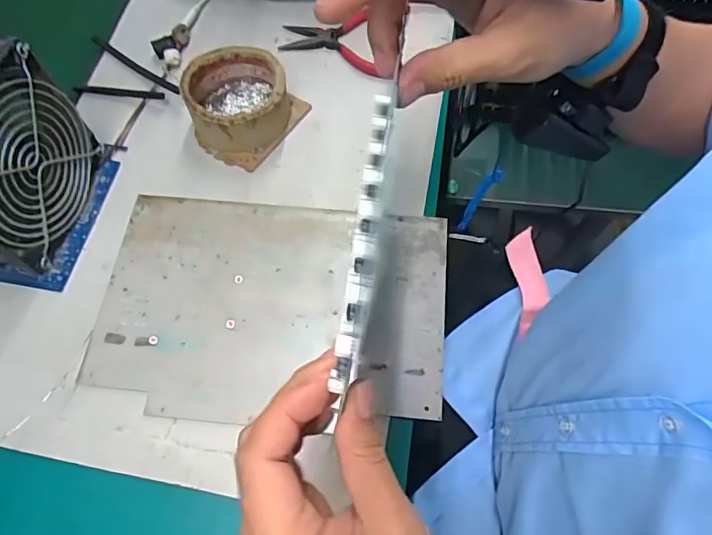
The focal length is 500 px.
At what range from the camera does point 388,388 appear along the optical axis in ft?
1.126

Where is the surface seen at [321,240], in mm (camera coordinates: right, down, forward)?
(-27, -21, 392)

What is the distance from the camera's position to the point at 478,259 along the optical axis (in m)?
0.616

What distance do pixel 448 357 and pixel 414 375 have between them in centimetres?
20.8

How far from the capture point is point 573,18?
244 millimetres

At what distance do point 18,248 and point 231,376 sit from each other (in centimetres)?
17.3

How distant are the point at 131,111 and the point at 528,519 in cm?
46.9

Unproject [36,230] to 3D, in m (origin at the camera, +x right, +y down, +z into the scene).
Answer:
(-0.230, -0.027, 0.359)

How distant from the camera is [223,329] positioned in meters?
0.361

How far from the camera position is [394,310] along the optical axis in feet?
1.188

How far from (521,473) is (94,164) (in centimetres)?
42.2

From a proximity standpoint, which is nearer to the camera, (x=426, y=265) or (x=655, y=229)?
(x=655, y=229)

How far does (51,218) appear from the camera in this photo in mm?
370

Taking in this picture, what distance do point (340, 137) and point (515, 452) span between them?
0.986 feet

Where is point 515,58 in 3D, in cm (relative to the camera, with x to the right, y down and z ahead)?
(7.8, -10.2, 24.3)

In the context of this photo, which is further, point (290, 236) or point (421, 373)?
point (290, 236)

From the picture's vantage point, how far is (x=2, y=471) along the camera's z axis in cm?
32.1

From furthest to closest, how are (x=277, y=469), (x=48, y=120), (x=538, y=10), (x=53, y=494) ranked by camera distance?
(x=48, y=120), (x=53, y=494), (x=538, y=10), (x=277, y=469)

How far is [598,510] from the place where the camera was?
304 mm

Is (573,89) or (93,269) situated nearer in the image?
(573,89)

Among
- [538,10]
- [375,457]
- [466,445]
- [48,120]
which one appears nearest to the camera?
[375,457]

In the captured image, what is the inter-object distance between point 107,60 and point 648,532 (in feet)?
1.820

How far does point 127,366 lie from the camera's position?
35.2 centimetres
